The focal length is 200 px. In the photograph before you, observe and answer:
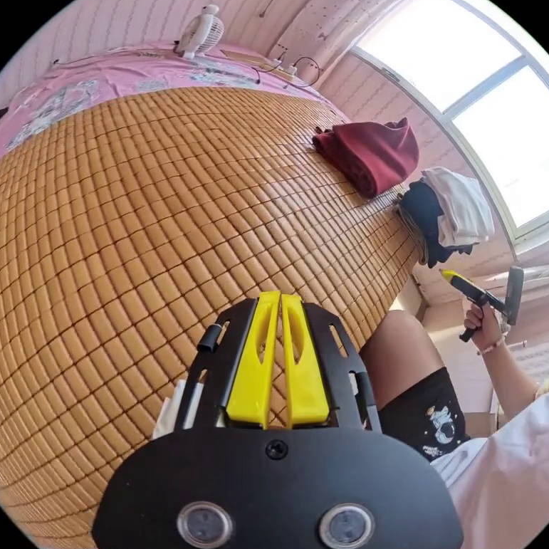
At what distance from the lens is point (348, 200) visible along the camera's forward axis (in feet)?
1.552

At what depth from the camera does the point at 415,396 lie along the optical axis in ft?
0.797

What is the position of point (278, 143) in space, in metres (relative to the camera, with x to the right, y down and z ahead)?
(0.005, -0.334, 0.454)

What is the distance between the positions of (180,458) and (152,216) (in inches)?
11.43

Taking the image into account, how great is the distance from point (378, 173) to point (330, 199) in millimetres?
210

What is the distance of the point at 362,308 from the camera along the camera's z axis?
35.1cm

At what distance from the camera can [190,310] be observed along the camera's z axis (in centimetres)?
22.6

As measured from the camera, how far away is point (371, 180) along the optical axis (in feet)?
1.590

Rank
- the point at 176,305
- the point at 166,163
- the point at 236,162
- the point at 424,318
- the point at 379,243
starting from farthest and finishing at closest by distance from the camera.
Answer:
the point at 424,318 → the point at 379,243 → the point at 236,162 → the point at 166,163 → the point at 176,305

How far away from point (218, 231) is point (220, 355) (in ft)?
0.778

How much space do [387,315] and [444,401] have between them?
0.217m

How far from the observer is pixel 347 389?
6.2 cm

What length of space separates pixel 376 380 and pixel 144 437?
1.264 ft

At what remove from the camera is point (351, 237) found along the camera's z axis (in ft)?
1.360

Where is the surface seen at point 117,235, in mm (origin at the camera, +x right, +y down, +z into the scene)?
(-210, -56, 221)

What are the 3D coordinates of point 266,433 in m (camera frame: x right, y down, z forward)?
(-0.003, 0.045, 0.046)

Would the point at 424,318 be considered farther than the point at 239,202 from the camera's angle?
Yes

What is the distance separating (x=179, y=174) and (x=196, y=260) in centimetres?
16.8

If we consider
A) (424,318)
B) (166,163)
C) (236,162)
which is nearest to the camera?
(166,163)

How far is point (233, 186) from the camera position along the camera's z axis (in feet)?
1.102

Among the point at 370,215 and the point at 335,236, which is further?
the point at 370,215

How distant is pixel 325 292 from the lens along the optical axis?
327 mm

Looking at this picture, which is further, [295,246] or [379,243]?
[379,243]
